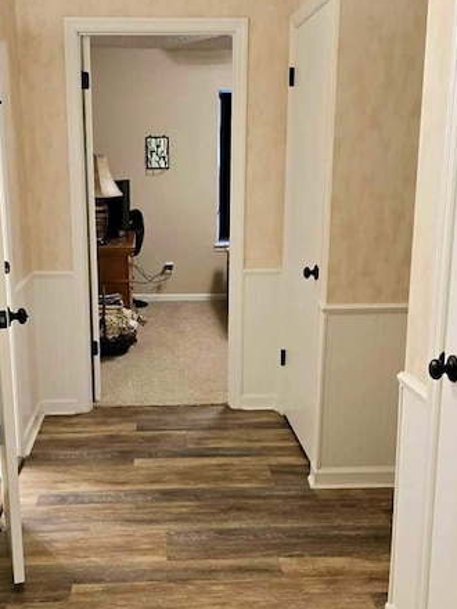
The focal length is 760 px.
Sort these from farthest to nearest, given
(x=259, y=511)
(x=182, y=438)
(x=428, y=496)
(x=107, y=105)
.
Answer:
(x=107, y=105) > (x=182, y=438) > (x=259, y=511) > (x=428, y=496)

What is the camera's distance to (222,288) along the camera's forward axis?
311 inches

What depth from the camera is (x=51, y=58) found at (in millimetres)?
4097

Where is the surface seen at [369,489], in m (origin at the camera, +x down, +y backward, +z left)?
(0.86, -3.50, -0.65)

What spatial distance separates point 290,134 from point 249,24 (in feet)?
2.05

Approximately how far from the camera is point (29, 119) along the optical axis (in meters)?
4.12

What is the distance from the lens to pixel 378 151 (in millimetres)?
3318

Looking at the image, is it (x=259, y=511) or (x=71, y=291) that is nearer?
(x=259, y=511)

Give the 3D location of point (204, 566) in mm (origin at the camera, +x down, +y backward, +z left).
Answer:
(977, -2782, 90)

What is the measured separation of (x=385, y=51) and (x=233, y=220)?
1.37 m

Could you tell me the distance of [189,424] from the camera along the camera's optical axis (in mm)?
4267

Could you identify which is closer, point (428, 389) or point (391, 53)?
point (428, 389)

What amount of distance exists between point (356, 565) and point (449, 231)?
1429 mm

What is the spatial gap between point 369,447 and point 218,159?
4756 millimetres

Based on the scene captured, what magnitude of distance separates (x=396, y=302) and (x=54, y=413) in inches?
83.1

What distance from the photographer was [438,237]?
2.05 meters

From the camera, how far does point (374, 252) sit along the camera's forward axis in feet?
11.1

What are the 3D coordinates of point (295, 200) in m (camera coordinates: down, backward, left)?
(-0.54, -4.01, -0.35)

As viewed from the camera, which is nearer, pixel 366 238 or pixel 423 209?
pixel 423 209

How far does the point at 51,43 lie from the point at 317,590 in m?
3.05

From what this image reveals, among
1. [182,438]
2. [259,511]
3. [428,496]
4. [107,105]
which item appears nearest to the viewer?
[428,496]

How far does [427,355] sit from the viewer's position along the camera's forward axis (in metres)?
2.15

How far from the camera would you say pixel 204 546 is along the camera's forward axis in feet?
9.62
